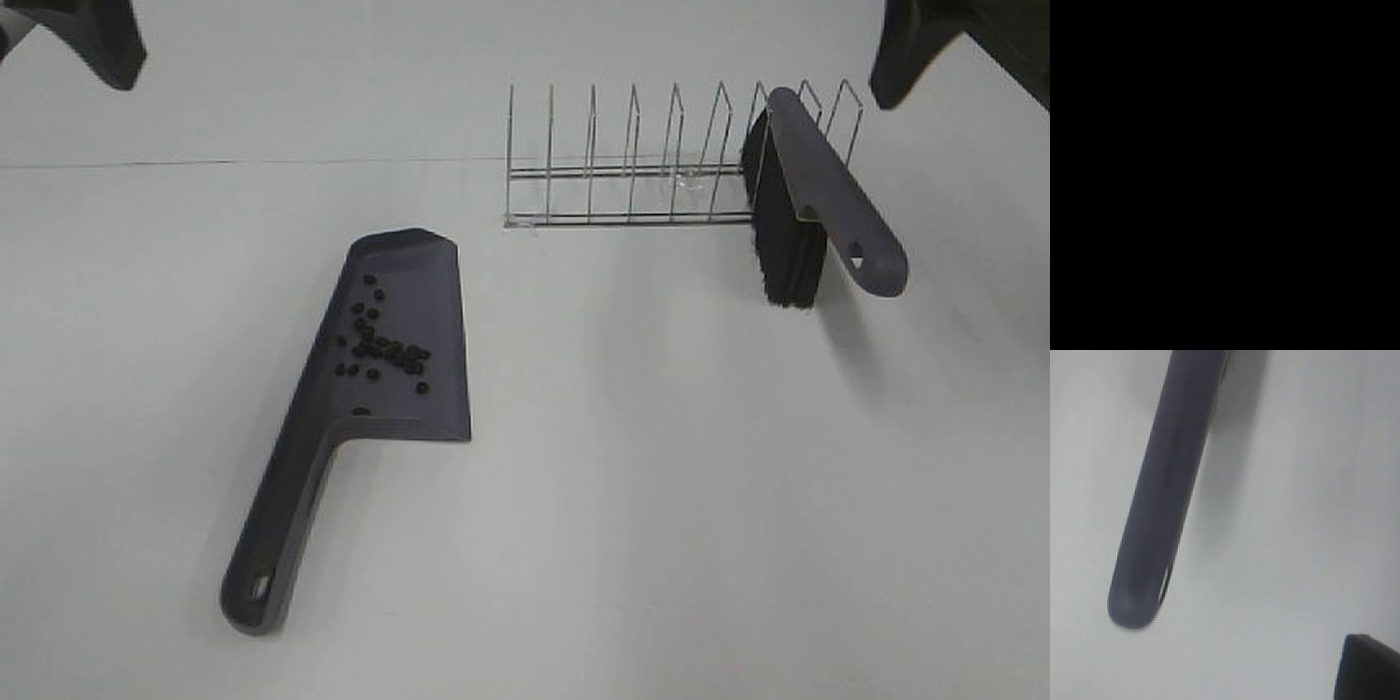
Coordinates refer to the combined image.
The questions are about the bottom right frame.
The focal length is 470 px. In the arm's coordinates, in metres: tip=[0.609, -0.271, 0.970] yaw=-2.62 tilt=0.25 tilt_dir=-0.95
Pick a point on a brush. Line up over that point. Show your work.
Brush: at (1172, 479)
Where the gripper would land: (1164, 586)
Gap right in the image ≈ 0.003 m
Gap up in the image ≈ 0.051 m
Image right, in the arm's axes = (cos(yaw), sin(yaw)) = (cos(-2.62), sin(-2.62)) = (-0.867, -0.498)
Image up, in the arm's axes = (-sin(yaw), cos(yaw)) = (0.498, -0.867)
Move = gap right × image right + gap up × image up = 0.003 × (-0.867, -0.498) + 0.051 × (0.498, -0.867) = (0.023, -0.046) m
Target = tip + move = (0.609, -0.271) + (0.023, -0.046) = (0.632, -0.317) m
Length of the move = √(0.023² + (-0.046)²) = 0.051 m
Lined up to begin with (within 0.02 m)? 0.051 ≥ 0.02, so no
